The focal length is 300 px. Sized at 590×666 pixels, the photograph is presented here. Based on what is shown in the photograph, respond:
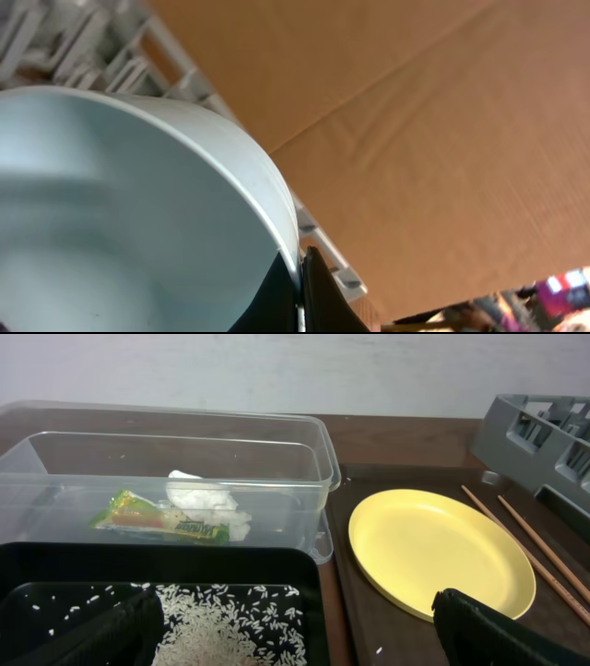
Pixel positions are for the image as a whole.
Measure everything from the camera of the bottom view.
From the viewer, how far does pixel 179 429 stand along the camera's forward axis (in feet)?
1.070

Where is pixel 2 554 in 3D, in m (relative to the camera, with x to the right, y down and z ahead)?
(-0.228, 0.041, 0.230)

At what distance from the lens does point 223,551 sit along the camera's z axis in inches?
9.88

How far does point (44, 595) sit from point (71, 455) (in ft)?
0.531

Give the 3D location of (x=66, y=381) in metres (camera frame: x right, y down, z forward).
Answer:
(-0.388, -0.200, 0.496)

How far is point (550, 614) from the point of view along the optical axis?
275mm

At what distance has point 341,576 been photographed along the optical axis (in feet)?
0.935

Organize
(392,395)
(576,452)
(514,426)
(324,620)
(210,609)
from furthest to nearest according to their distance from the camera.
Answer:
(392,395) → (514,426) → (576,452) → (210,609) → (324,620)

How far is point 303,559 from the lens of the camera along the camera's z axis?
257 millimetres

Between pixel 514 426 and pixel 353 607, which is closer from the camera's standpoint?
pixel 353 607

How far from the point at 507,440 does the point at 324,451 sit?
0.354 meters

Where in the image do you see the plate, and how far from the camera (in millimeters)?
(433,551), 326 millimeters

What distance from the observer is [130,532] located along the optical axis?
0.261 metres

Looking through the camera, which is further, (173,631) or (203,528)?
(203,528)

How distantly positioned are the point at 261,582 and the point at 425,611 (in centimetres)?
14.5

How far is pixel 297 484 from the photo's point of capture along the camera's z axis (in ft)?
0.781

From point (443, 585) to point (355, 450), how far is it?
0.888 ft

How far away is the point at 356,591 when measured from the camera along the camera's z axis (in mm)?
277
